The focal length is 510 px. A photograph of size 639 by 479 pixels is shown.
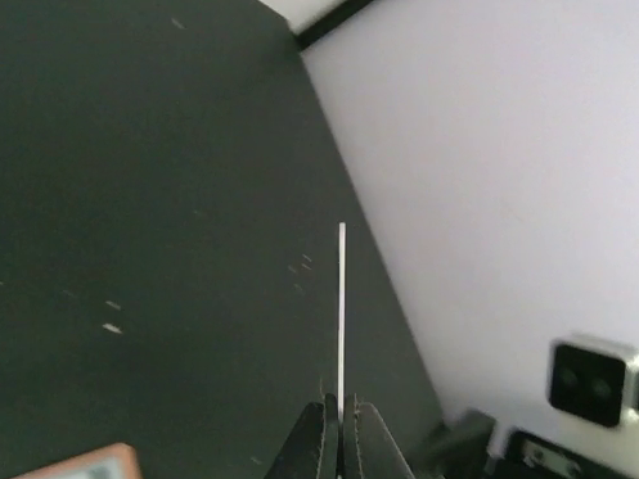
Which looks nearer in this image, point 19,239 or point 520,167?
point 19,239

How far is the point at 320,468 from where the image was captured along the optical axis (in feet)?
0.22

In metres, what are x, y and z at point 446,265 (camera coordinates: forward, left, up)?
(0.806, -0.204, -0.041)

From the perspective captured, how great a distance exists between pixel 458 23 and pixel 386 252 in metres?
0.38

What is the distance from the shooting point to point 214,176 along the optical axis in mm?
521

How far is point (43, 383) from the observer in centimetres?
30.0

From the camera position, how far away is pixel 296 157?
0.69 meters

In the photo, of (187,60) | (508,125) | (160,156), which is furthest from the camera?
(508,125)

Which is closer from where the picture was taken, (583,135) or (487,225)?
(583,135)

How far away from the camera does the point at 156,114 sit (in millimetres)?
488

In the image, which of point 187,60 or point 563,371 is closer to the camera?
point 563,371

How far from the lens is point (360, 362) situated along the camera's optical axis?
605 millimetres

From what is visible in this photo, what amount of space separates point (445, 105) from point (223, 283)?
0.52 m

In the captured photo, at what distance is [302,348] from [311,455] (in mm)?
463

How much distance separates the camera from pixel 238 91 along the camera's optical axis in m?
0.63

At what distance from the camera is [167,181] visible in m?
0.46

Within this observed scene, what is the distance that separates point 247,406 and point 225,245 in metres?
0.15

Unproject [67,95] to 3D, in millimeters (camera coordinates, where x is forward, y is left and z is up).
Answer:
(407, 199, 114)

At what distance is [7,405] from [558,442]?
30.8 cm

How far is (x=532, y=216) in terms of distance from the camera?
0.74 metres

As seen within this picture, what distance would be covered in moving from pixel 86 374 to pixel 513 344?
62.5cm

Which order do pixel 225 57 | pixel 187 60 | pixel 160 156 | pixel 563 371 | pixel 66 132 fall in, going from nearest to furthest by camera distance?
1. pixel 563 371
2. pixel 66 132
3. pixel 160 156
4. pixel 187 60
5. pixel 225 57

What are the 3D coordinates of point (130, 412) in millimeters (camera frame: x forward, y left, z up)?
(337, 126, -116)
